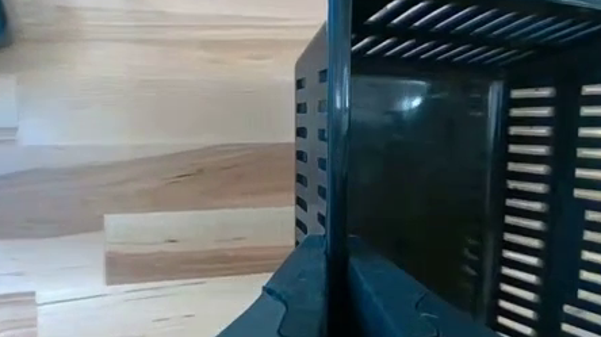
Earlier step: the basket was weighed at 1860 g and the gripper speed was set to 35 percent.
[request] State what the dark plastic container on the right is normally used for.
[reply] It is normally used for holding, storing or carrying items.
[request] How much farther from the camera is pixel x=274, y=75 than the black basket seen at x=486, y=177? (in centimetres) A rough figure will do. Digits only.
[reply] 11
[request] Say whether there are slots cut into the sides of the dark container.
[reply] Yes, the sides of the dark container have rows of slots.
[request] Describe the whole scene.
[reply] A dark plastic basket with slotted sides fills the right part of the view, and its rim runs down the middle of the photo. Dark gripper fingers reach in from the bottom, close to the rim. On the left is a wooden surface with light and brown planks, and a small part of a dark object shows at the upper left edge.
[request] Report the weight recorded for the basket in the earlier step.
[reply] The basket's recorded weight was 1860 g.
